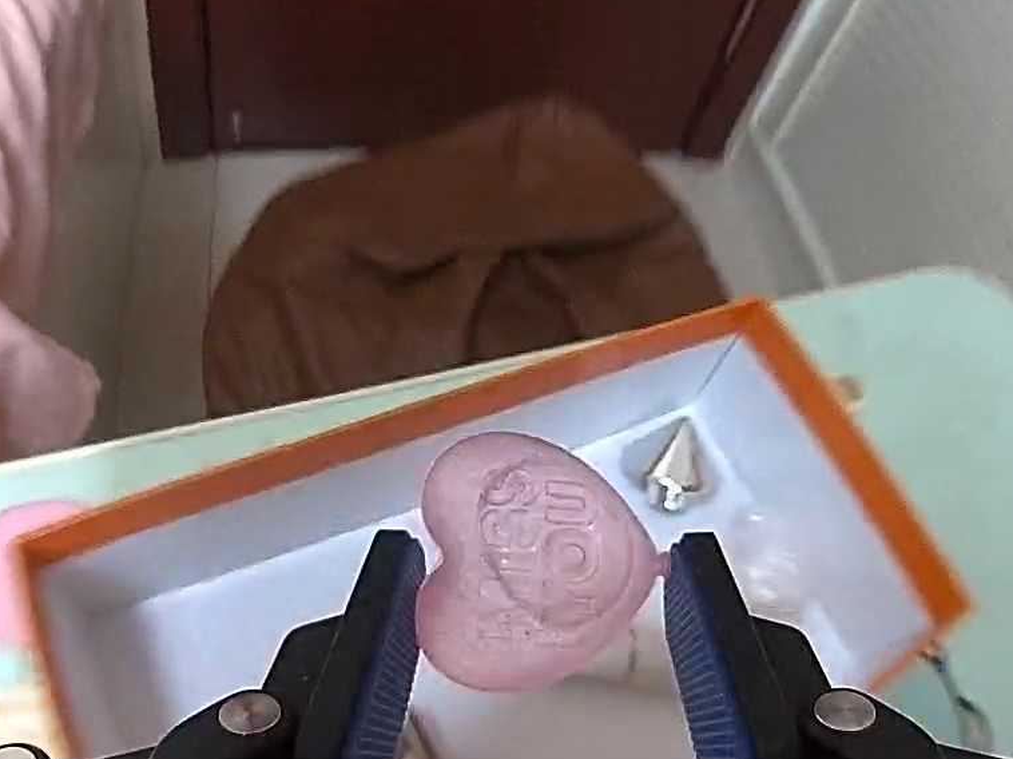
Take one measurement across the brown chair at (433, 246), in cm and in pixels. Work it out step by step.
Physical size ≈ 44.8 cm
Edges: (212, 294), (670, 195)
Size in pixels = sqrt((670 - 212)^2 + (294 - 195)^2) = 469 px
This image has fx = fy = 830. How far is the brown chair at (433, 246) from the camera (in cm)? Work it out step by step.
Distance = focal length * physical size / size in pixels = 830 * 44.8 / 469 = 79.3 cm
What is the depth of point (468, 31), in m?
0.935
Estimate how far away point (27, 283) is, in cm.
44.8
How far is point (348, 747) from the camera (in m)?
0.072
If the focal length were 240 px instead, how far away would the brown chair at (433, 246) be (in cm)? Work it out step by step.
Distance = focal length * physical size / size in pixels = 240 * 44.8 / 469 = 22.9 cm
